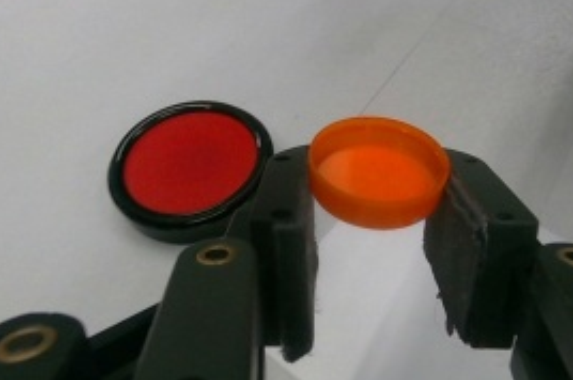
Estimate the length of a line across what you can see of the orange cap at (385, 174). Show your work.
Actual span ≈ 2.6 cm
Opposite edges: (308, 163), (445, 183)
Span in the image = √((445 − 308)² + (183 − 163)²) = 138 px
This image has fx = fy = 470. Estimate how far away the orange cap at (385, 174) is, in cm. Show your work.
Distance from the camera = focal length × actual span ÷ span in the image = 470 × 2.6 ÷ 138 = 8.9 cm
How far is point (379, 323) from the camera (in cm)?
16.8
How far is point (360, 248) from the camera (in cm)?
18.4
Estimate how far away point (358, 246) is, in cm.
18.5
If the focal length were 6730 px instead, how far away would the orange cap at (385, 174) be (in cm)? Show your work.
Distance from the camera = focal length × actual span ÷ span in the image = 6730 × 2.6 ÷ 138 = 126.8 cm
